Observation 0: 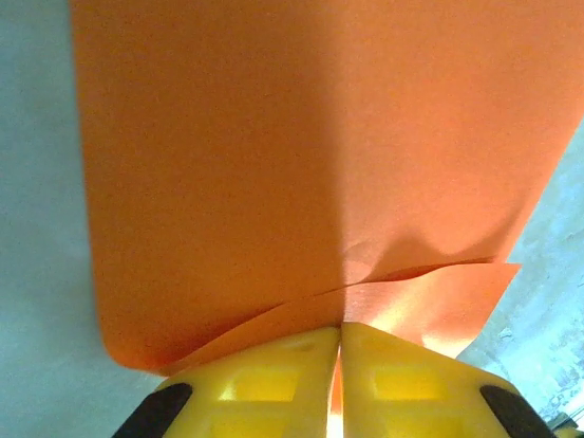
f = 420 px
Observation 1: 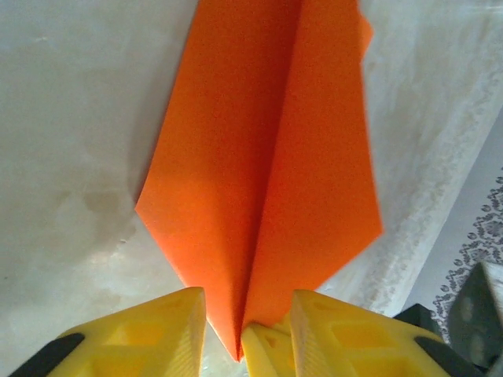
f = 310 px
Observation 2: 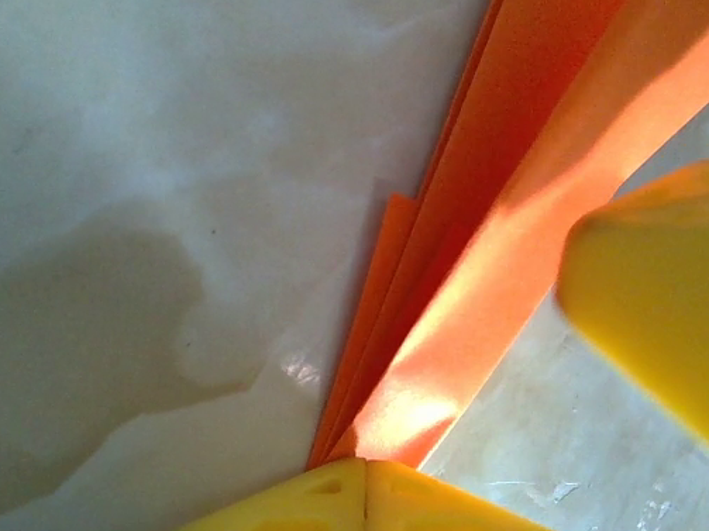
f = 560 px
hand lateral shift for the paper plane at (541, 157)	Right: 3 cm.
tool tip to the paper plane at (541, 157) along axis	3 cm.
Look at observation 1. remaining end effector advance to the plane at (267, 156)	5 cm.
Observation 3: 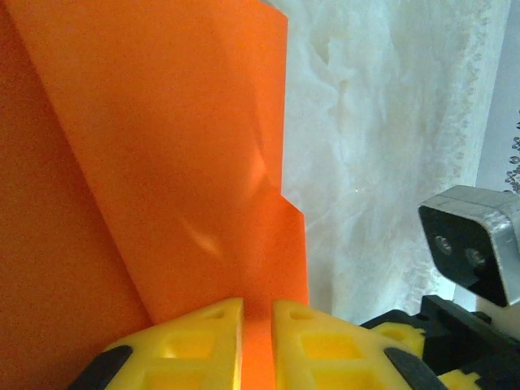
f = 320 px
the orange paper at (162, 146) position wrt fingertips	Left: 2 cm, then up: 5 cm, then back: 1 cm.
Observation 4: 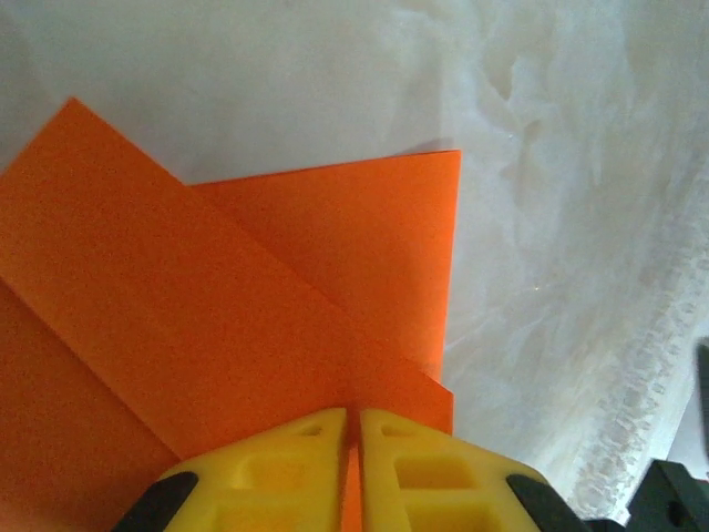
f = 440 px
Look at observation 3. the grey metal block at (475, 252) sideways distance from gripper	Right: 9 cm.
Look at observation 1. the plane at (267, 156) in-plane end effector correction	Right: 1 cm, then up: 3 cm.
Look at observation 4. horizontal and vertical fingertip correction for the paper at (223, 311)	Left: 2 cm, then up: 4 cm.
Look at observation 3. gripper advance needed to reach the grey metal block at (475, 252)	4 cm.
